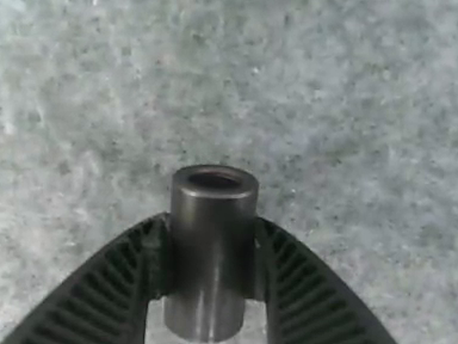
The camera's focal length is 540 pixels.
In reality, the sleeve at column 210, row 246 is 0.02 metres wide.
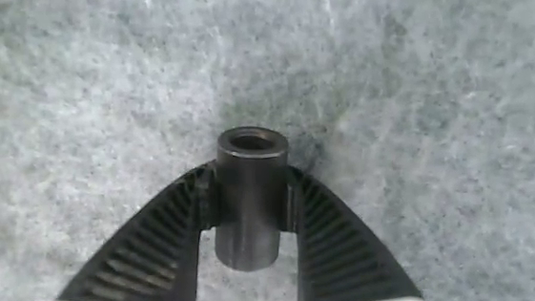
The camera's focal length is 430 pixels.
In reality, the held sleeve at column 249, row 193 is 0.02 metres wide.
